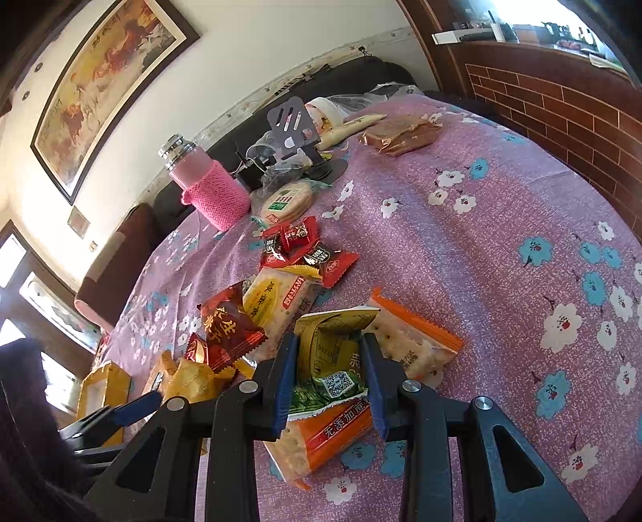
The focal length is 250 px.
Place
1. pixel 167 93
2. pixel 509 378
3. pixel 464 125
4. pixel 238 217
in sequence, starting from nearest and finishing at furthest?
pixel 509 378 → pixel 464 125 → pixel 238 217 → pixel 167 93

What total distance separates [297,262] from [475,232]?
5.82 inches

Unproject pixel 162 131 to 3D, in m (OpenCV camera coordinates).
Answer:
(-1.150, -1.009, 1.217)

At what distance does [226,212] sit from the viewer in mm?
365

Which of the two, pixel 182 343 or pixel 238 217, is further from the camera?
pixel 238 217

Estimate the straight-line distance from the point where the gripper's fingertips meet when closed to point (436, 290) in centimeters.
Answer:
7.0

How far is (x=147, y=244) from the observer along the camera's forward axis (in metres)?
1.433

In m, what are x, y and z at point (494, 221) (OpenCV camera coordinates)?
(0.118, -0.039, 0.142)

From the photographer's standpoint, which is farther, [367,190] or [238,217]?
[238,217]

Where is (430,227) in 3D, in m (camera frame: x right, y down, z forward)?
(0.076, -0.037, 0.169)

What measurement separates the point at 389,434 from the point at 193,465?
6.0 cm

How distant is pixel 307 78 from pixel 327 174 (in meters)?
1.311

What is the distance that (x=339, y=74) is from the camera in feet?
3.326

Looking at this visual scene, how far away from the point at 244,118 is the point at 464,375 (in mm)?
1693

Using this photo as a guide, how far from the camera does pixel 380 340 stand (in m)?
0.130

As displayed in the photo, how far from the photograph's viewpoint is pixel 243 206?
380mm

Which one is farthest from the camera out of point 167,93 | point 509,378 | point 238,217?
point 167,93

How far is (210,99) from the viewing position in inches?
45.38

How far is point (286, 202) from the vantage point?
0.990 ft

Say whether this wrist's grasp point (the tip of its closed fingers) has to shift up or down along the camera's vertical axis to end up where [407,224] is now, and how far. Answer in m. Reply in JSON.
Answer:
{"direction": "up", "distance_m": 0.075}

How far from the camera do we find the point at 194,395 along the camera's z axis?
6.11 inches

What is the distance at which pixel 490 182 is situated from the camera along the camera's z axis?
0.159 metres

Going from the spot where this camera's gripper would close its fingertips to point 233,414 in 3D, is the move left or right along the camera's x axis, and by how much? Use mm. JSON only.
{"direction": "left", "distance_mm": 29}

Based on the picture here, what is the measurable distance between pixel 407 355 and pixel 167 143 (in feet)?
1.344

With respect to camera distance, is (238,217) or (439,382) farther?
(238,217)

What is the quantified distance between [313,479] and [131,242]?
1834 millimetres

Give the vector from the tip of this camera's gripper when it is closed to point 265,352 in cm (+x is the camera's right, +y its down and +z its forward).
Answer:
(-4.6, 1.8, 3.9)
